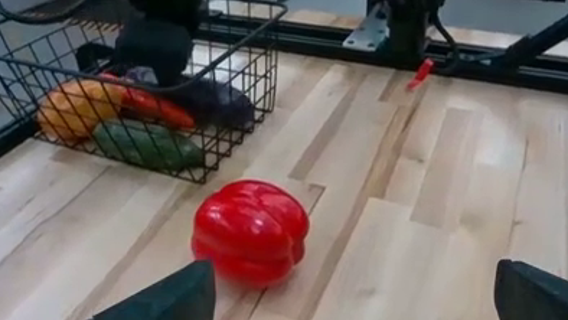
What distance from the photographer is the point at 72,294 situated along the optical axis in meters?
0.376

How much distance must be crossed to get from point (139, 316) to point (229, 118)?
480 millimetres

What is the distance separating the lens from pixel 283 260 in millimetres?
342

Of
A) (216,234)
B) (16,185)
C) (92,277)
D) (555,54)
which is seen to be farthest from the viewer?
(555,54)

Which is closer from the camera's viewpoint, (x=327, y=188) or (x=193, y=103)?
(x=327, y=188)

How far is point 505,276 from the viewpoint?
0.321 ft

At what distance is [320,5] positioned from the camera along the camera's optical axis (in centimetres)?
329.2

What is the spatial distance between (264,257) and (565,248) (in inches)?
10.16

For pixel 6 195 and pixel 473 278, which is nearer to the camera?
pixel 473 278

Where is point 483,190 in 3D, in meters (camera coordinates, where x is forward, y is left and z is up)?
(0.444, -0.196, -0.030)

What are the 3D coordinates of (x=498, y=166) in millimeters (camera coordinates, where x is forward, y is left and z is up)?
(474, -224, -7)

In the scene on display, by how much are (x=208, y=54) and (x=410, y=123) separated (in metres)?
0.344

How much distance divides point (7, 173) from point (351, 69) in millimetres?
444

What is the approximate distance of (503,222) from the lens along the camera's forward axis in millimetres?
407

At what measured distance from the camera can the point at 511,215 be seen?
0.415 meters

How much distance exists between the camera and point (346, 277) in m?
0.370

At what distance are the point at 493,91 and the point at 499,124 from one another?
0.082 metres

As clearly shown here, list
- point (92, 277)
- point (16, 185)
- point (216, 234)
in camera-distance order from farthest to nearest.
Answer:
1. point (16, 185)
2. point (92, 277)
3. point (216, 234)

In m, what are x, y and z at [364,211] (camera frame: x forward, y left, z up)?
(0.432, -0.075, -0.048)

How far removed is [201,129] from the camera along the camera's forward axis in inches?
22.02

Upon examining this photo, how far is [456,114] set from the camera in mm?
561

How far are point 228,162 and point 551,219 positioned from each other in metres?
0.324

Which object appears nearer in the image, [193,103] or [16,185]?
[16,185]
